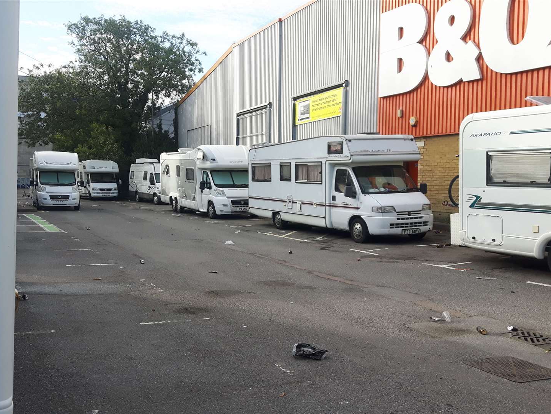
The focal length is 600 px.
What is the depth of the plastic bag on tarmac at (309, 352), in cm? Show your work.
Edge pixels: (292, 348), (326, 354)
Actual size: about 33.8 cm
Size in pixels = sqrt((326 - 292)^2 + (354 - 348)^2) = 35 px
Depth = focal length * actual size / size in pixels = 600 * 33.8 / 35 = 579.4 cm
